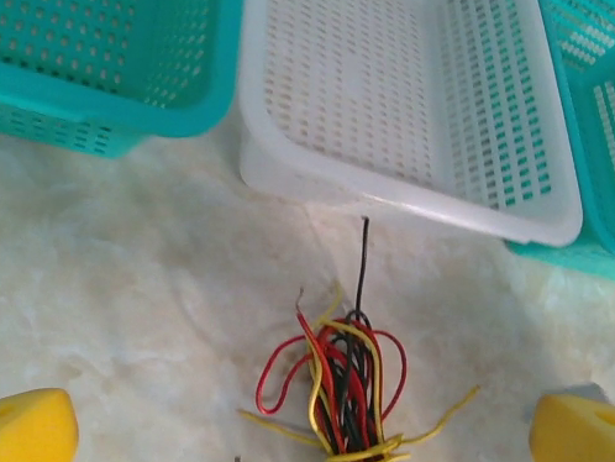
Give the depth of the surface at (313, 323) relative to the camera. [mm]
Looks like 336 millimetres.

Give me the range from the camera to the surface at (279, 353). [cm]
I'd estimate 32 centimetres.

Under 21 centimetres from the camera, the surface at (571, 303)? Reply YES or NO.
NO

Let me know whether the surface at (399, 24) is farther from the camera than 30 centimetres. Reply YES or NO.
YES

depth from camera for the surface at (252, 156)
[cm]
30 centimetres or so.

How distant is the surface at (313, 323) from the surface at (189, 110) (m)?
I get 0.17 metres.

